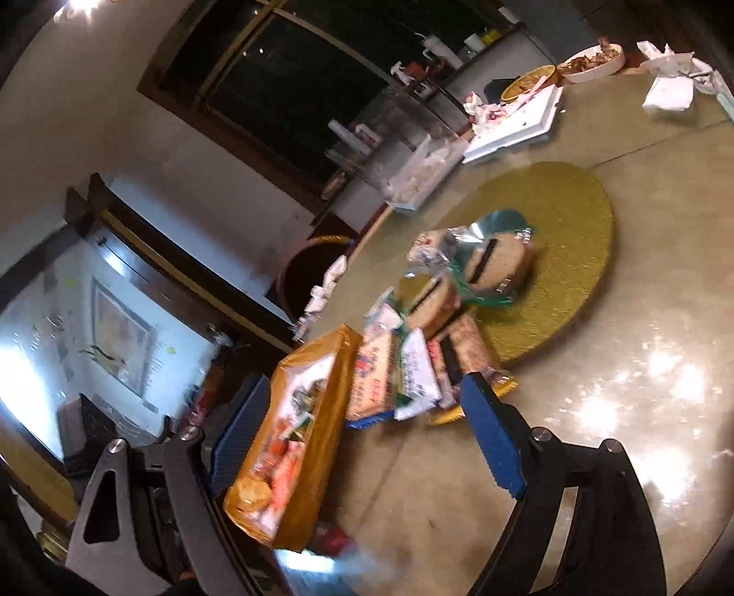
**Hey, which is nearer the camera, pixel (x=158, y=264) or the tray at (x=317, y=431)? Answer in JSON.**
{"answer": "tray at (x=317, y=431)"}

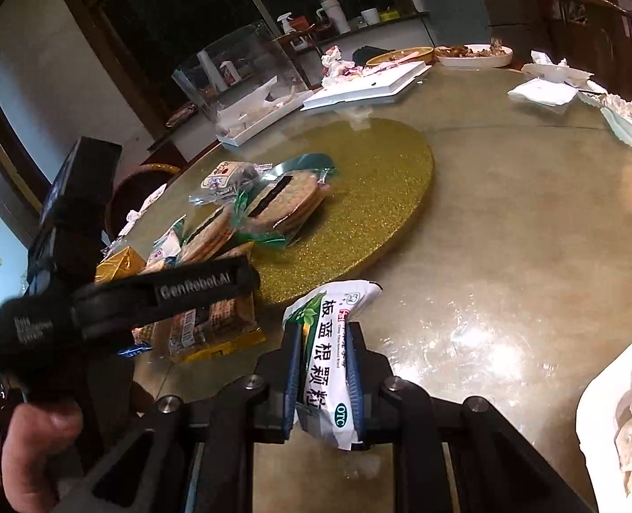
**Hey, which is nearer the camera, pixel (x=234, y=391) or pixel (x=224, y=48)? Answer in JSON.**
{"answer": "pixel (x=234, y=391)"}

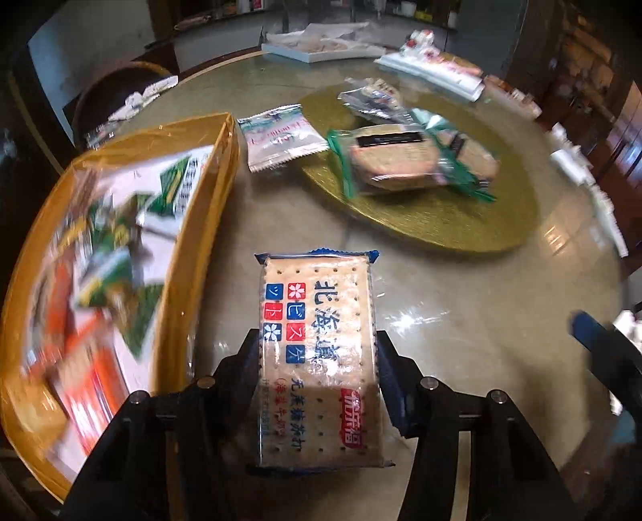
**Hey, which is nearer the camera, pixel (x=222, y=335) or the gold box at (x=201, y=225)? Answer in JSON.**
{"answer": "gold box at (x=201, y=225)"}

